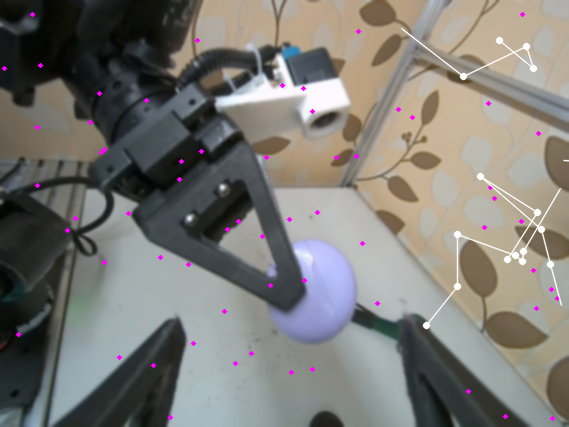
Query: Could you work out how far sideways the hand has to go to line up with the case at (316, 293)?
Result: 1.5 cm right
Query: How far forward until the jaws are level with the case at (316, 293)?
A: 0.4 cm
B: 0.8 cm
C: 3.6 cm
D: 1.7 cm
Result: C
